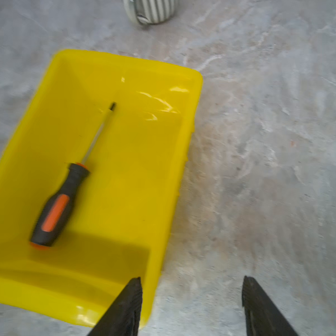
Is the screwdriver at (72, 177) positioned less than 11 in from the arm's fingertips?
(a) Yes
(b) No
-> a
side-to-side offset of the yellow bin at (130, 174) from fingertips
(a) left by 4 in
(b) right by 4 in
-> a
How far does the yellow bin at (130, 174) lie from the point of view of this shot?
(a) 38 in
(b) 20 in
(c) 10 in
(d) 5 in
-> c
